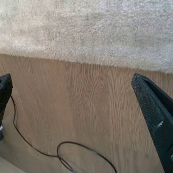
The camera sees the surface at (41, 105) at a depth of 64.6cm.
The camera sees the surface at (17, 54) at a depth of 52.4cm.
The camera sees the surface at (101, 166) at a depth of 68.2cm.
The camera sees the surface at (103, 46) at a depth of 37.7cm.
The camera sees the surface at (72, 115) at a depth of 58.8cm.
